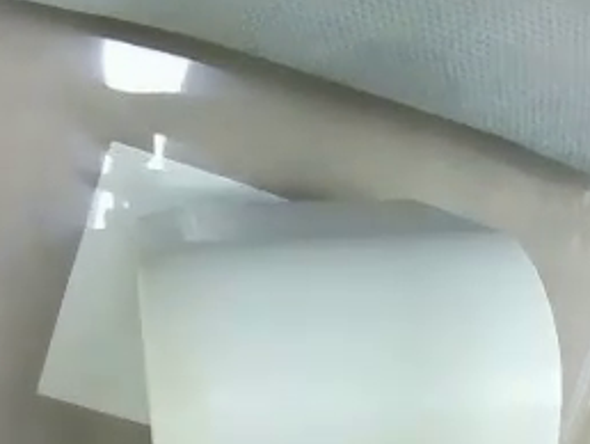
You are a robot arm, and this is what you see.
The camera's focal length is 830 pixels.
> For this image, determine the depth of the point at (17, 113). (Unit: inches)
5.7 in
> What depth does the camera see the point at (37, 129) at in inches?
5.8 in
> What is the Euclidean distance between the point at (85, 159) and the point at (202, 104) in inches?
0.9 in
> What is the depth value of the point at (202, 104) in inches?
6.0 in
> In this picture, how far from the camera is the point at (85, 159) in inches?
5.9 in
